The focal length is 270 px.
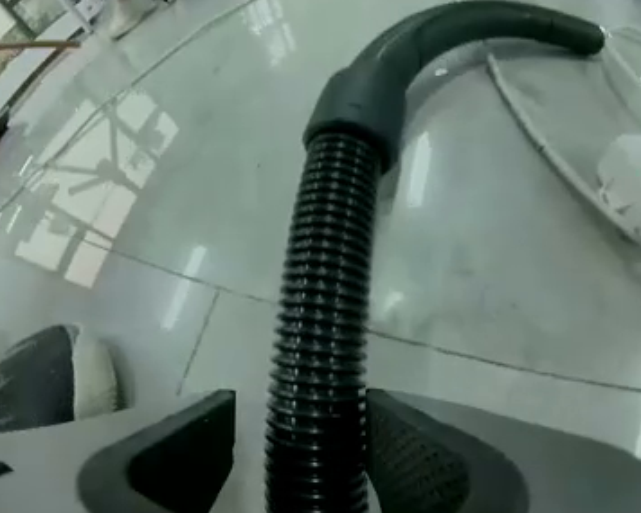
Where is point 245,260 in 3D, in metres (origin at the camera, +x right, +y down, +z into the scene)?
(-0.043, 0.002, 0.152)

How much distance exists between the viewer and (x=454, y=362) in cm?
11.0

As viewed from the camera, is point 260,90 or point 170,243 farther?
point 260,90

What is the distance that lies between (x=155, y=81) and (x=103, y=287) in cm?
30.7

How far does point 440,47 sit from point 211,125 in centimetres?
19.0

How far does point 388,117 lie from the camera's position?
122mm

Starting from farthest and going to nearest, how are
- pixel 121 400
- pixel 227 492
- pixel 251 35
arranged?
pixel 251 35, pixel 121 400, pixel 227 492

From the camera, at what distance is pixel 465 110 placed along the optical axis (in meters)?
0.159

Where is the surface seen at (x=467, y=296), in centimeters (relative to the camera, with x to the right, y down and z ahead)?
(6.8, 1.8, 11.9)

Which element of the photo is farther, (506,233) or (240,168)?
(240,168)

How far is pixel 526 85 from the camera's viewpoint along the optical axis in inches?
6.27

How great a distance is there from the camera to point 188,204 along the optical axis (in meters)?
0.182

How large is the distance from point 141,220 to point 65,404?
0.142 meters

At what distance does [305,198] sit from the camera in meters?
0.123

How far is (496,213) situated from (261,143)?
0.522ft

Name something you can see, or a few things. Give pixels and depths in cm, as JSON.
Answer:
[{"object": "black hose", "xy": [334, 269], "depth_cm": 11.3}]

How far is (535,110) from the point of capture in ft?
0.490

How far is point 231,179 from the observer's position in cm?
18.1
